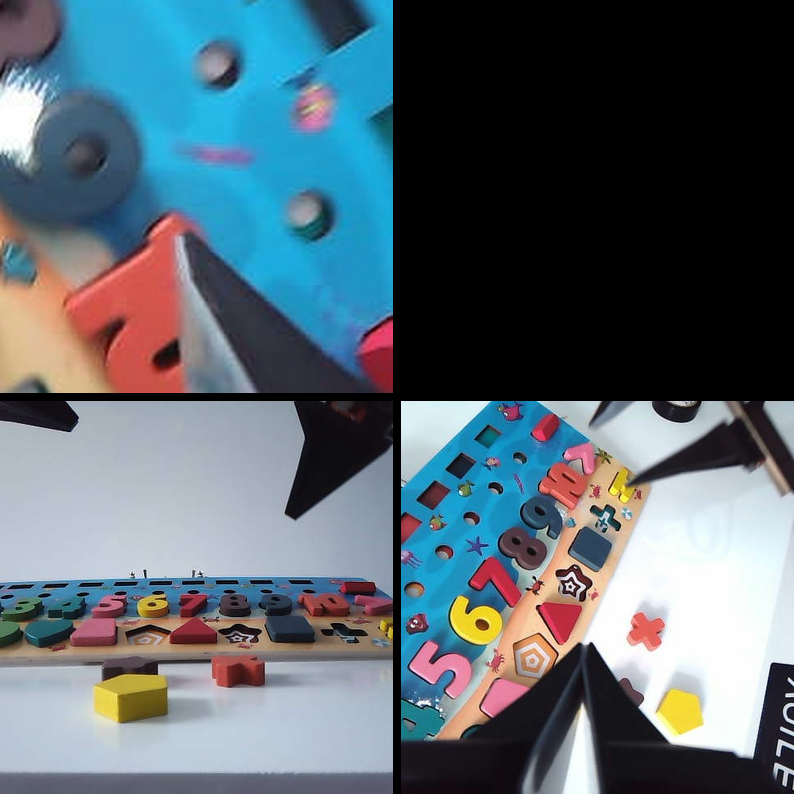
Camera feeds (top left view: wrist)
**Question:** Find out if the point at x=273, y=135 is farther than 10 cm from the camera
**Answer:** yes

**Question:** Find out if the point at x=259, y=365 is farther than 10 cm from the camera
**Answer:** no

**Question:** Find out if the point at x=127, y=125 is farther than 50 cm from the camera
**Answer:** no

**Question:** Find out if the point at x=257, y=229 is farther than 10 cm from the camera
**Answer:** yes

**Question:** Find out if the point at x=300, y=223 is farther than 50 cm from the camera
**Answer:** no

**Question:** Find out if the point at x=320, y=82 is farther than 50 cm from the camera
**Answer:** no

